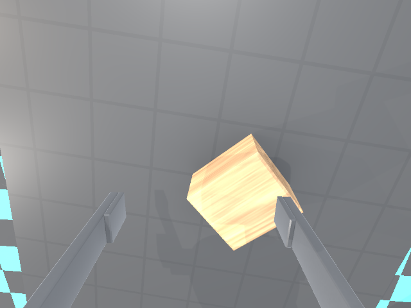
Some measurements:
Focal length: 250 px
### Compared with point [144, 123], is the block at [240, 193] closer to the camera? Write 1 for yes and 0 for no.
1

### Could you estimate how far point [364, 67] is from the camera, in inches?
~5.4in.

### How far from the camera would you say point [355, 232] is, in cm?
~17.6cm.

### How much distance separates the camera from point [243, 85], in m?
~0.144m.

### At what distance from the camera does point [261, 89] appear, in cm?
~14.5cm.

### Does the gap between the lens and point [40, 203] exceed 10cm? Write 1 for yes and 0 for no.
1

